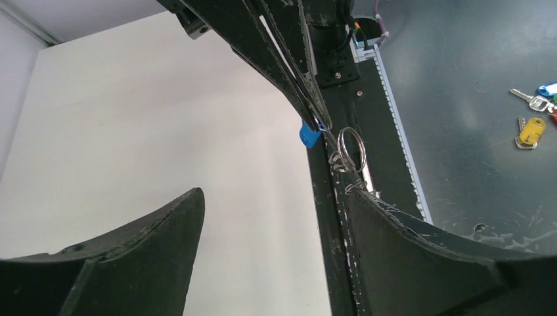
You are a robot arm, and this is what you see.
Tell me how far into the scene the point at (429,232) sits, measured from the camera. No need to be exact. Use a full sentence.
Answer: The distance from the camera to the point at (429,232) is 88 millimeters.
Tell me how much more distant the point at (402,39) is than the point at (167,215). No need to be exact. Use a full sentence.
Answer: From the camera, the point at (402,39) is more distant than the point at (167,215) by 421 millimeters.
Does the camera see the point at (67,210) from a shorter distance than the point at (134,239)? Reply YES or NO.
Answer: NO
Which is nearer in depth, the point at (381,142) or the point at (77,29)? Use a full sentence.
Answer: Of the two, the point at (381,142) and the point at (77,29), the one nearest the camera is the point at (381,142).
